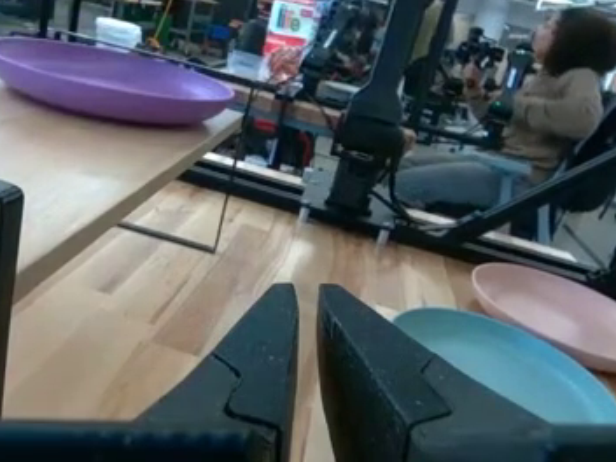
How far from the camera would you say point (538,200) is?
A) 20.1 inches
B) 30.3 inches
B
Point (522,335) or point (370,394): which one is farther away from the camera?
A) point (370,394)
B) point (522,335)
B
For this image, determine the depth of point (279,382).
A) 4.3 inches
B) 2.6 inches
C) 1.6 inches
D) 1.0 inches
B
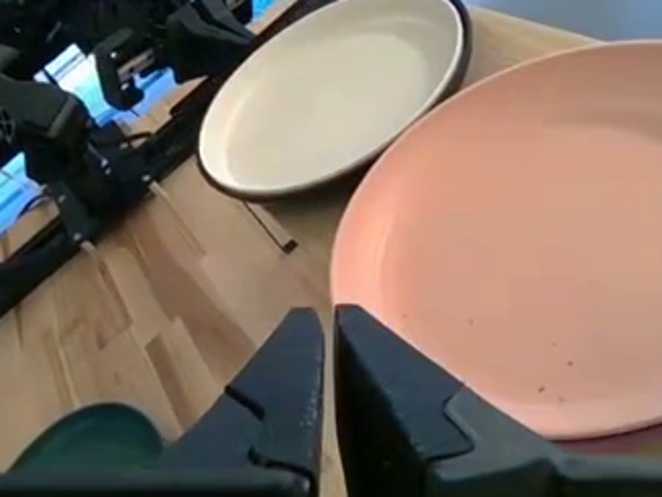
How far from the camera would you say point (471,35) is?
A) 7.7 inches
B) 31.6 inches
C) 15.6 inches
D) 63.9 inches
C
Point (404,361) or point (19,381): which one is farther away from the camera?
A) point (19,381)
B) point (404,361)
A
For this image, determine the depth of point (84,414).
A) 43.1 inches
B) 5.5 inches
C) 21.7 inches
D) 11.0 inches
C
